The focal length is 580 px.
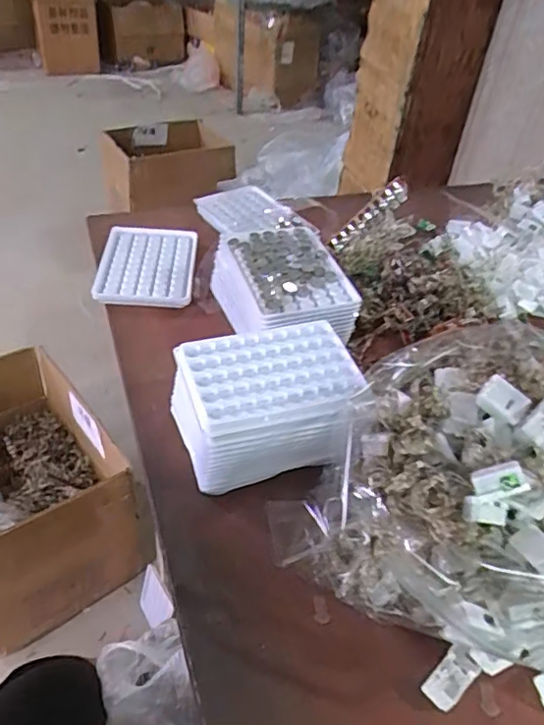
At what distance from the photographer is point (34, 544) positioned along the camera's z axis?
0.88 metres

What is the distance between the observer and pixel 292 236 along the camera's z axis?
57.8cm

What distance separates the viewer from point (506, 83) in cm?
121.3

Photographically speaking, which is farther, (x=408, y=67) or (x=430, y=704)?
(x=408, y=67)

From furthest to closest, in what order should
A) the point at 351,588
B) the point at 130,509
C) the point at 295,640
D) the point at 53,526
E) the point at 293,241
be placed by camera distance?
the point at 130,509 → the point at 53,526 → the point at 293,241 → the point at 295,640 → the point at 351,588

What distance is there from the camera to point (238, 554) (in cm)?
39.3

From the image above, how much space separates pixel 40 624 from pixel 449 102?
1336mm

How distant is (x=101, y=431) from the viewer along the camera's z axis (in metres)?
1.09

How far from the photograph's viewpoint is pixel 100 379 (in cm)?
163.6

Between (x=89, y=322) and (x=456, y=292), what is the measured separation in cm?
126.4

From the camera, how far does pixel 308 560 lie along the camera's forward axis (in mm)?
387

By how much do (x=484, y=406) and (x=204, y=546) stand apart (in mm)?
205

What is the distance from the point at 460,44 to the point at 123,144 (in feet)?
4.09

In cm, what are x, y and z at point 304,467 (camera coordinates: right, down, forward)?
(2.5, 7.9, 44.2)

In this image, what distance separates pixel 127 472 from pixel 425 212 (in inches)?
23.57

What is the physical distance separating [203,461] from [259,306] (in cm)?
15.3

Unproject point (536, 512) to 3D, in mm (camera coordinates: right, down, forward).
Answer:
(144, 82, 317)

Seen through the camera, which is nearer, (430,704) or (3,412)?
(430,704)

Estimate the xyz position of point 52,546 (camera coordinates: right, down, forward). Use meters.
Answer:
(-0.342, 0.287, 0.909)

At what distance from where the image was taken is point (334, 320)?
19.83 inches

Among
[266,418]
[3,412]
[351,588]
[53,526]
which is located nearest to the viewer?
[351,588]

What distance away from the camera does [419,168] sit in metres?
1.43

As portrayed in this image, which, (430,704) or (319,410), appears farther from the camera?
(319,410)
